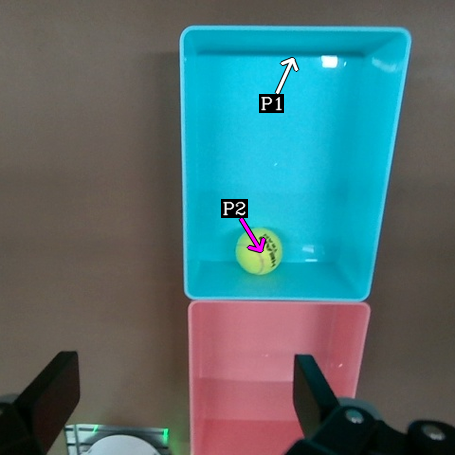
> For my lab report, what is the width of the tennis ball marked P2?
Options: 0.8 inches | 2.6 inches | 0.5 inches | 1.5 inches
2.6 inches
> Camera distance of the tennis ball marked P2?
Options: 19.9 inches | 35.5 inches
19.9 inches
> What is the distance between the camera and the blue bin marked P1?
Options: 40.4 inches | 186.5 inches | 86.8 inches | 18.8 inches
18.8 inches
